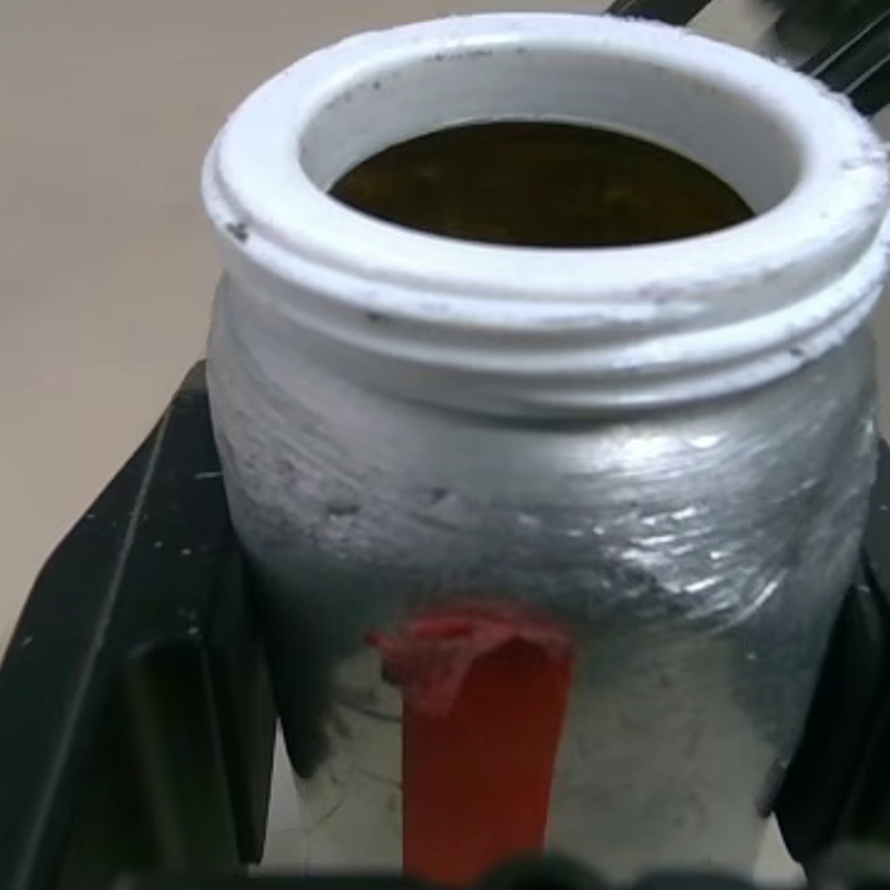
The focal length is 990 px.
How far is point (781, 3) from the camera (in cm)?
25.9
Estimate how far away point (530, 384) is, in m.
0.05
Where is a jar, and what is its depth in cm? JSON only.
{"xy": [550, 486], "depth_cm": 5.3}
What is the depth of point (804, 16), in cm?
25.6
